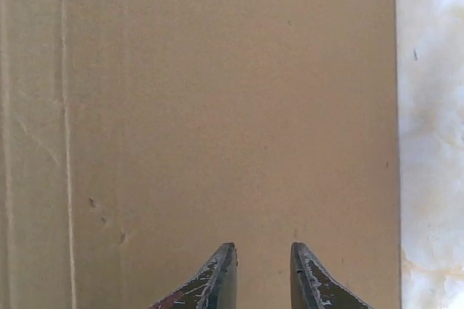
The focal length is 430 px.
In this wrist-cam shot, is the cardboard at pixel (123,111) on the left or the right side of the fingers? Reply in plain English.
=> I'm going with left.
Robot, how far forward along the approach axis is the cardboard at pixel (123,111) from your fingertips, in inches? Reply in plain English.
=> Looks like 1.0 inches.
